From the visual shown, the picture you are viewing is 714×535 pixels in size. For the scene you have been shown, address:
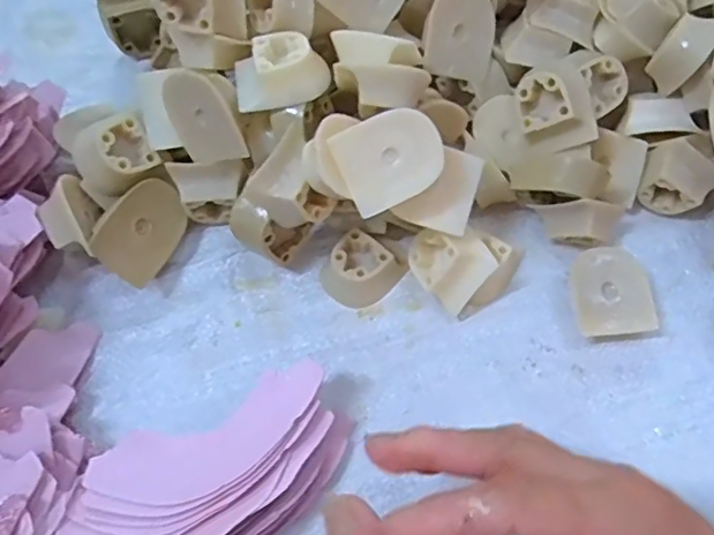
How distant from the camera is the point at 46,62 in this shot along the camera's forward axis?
0.448 meters

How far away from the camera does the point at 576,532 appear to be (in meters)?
0.201

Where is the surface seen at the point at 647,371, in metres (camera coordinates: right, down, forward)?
(0.157, 0.056, 0.341)

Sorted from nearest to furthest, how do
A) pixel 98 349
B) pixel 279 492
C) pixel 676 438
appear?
pixel 279 492 < pixel 676 438 < pixel 98 349

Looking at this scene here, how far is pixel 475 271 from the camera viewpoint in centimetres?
34.1

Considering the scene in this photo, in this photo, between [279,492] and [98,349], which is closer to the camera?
[279,492]

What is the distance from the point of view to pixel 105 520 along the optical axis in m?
0.299

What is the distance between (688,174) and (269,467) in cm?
27.1

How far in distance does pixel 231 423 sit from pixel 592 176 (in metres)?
0.224

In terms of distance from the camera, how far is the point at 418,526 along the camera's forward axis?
0.211m

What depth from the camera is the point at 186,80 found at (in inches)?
13.15

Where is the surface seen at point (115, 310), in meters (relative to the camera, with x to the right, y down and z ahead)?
(-0.135, 0.024, 0.372)

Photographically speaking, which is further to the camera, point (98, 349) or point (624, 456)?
point (98, 349)

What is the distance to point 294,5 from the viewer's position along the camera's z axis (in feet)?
1.119

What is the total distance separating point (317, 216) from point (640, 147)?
187 mm

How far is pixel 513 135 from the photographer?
379mm

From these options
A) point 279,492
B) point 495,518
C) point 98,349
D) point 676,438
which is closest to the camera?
point 495,518

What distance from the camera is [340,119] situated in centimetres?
31.0

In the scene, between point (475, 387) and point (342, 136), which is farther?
point (475, 387)

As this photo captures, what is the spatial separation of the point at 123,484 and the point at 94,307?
11.0cm

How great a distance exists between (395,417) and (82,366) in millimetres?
169

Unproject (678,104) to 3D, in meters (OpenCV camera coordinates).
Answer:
(0.181, -0.092, 0.354)

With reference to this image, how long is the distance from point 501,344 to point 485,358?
0.50 inches
